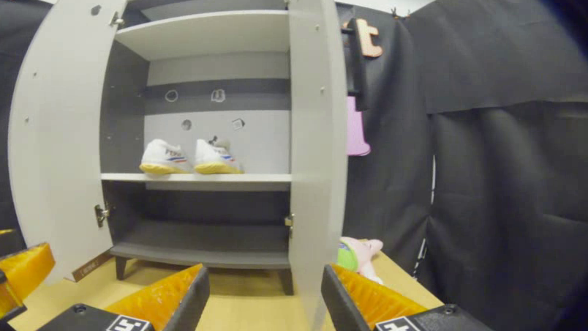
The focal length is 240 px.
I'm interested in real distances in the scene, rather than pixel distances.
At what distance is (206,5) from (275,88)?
41.8cm

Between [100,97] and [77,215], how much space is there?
331 mm

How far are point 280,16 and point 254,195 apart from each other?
57.6 cm

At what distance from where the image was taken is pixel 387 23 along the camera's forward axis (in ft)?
3.49

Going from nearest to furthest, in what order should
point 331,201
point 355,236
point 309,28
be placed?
point 331,201, point 309,28, point 355,236

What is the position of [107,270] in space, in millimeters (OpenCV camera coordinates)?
(-518, 336, 441)

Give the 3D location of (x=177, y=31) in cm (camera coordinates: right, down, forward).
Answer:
(-30.4, -43.4, 49.1)

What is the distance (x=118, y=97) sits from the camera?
49.3 cm

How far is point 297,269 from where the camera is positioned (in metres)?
0.35

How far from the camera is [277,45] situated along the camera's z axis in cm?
65.0

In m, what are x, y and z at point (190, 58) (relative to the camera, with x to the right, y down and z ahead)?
(-0.343, -0.432, 0.679)

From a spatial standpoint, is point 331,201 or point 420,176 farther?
point 420,176

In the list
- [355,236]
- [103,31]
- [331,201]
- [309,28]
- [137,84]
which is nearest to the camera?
[331,201]

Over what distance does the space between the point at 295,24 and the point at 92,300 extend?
32.29 inches

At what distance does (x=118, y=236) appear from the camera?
45.5cm

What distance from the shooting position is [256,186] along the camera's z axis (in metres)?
0.69

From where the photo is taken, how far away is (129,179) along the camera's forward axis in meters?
0.42

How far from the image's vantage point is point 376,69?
1.04 m

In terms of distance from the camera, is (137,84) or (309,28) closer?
(309,28)

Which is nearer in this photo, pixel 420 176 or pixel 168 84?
pixel 168 84

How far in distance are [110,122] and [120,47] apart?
26.8 centimetres

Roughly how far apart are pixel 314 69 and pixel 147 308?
0.30 m

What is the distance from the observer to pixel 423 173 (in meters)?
1.06
